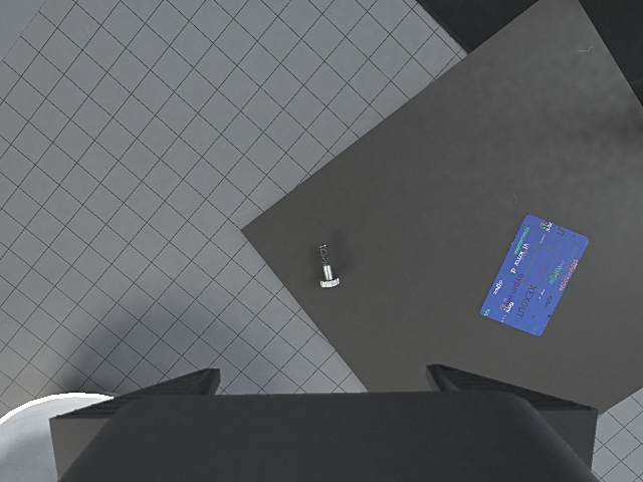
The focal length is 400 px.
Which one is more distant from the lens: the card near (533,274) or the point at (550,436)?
the card near (533,274)

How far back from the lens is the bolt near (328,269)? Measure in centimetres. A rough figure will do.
30 cm

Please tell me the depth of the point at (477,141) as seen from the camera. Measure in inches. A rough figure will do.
12 in

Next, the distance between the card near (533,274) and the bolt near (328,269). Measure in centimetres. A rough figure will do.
16 cm

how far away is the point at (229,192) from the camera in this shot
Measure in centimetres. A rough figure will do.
31 cm

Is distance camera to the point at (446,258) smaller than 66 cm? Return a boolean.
true

